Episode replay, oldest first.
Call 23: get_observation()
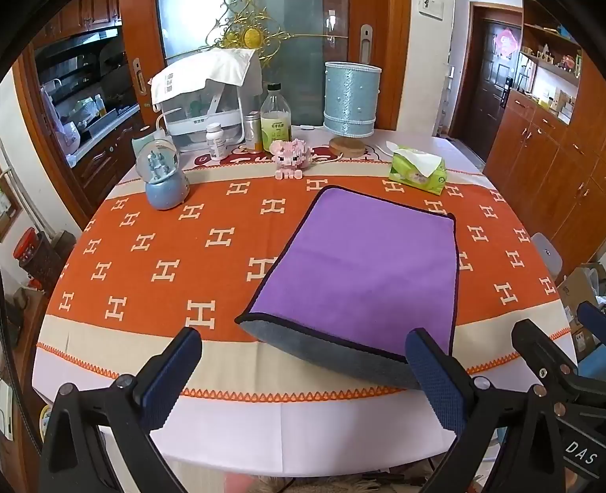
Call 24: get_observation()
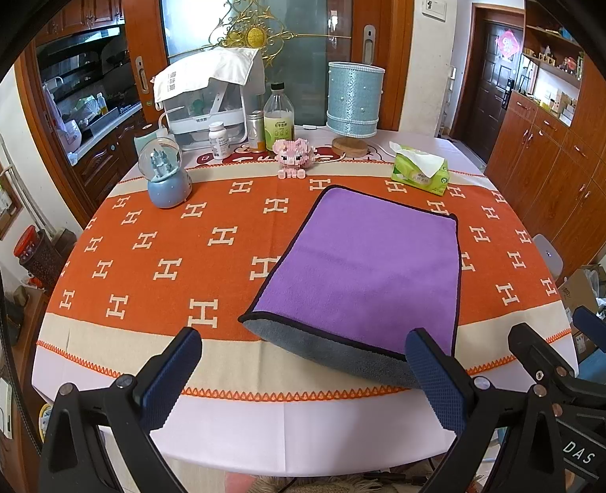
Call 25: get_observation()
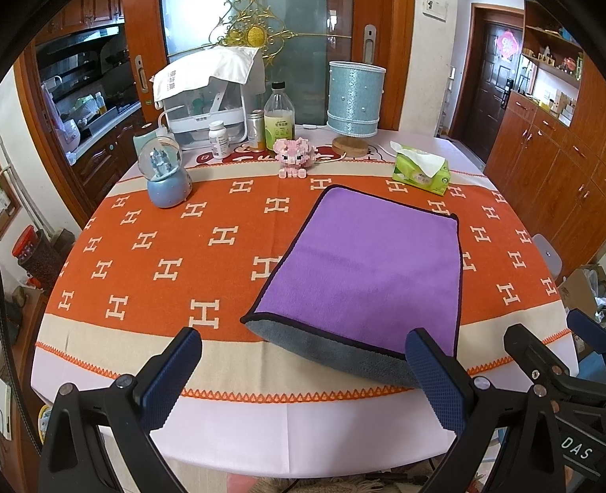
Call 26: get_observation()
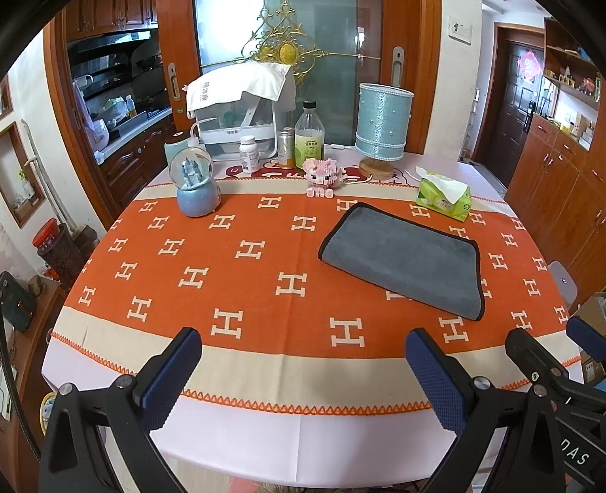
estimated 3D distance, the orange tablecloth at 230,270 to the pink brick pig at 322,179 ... 0.278 m
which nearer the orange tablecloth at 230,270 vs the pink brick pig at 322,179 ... The orange tablecloth
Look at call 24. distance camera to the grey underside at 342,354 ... 0.267 m
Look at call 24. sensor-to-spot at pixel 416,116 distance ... 0.729 m
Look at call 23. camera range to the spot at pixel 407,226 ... 0.427 m
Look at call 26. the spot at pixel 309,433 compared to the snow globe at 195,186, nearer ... The spot at pixel 309,433
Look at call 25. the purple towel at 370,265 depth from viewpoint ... 0.367 m
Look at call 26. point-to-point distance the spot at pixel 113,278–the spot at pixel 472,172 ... 1.110 m
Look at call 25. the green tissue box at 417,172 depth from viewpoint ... 0.484 m
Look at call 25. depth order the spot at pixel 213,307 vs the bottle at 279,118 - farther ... The bottle at 279,118
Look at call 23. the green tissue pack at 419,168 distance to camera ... 0.458 m
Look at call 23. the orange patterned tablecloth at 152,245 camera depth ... 0.409 m
